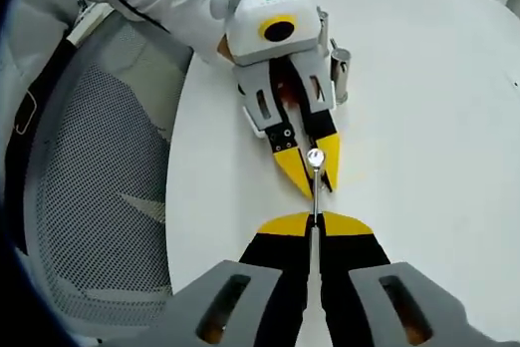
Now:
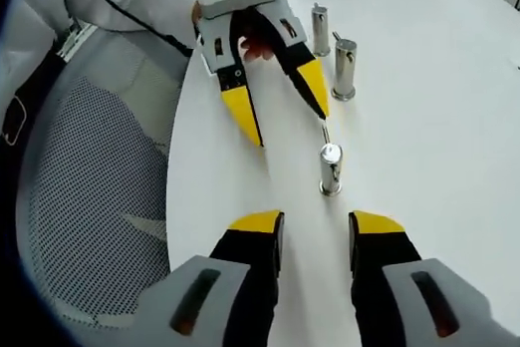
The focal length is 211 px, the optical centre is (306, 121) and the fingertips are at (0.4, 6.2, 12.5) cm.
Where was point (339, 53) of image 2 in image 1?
[334, 62]
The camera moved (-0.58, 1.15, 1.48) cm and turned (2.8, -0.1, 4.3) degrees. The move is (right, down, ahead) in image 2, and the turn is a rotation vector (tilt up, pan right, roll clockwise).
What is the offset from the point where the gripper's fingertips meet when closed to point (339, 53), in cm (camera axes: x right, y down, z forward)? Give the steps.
In image 1: (334, 62)
Lens distortion: too large to triangulate
Depth by eye ≈ 18.3 cm
Right of the camera ≈ 2.9 cm
Down from the camera ≈ -6.2 cm
Offset = (right, down, depth) - fingertips = (2.9, -6.2, 18.3) - (0.4, 6.2, 12.5) = (2.5, -12.4, 5.8) cm
Between the fingers? no
